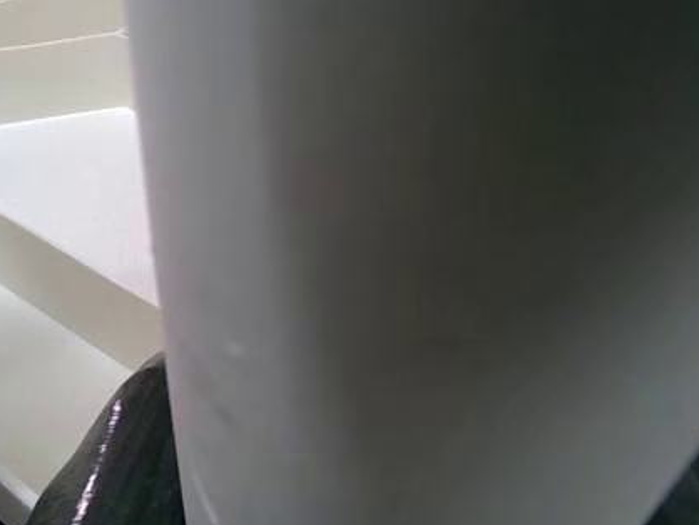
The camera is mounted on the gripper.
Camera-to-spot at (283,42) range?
About 5.0 cm.

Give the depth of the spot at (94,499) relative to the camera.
About 5.8 cm.

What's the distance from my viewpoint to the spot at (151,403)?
About 6.6 cm.

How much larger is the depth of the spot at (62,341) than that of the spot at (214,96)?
About 8.8 cm.

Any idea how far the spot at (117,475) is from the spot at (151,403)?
About 0.8 cm.

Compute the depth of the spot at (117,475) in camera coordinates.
About 6.0 cm.

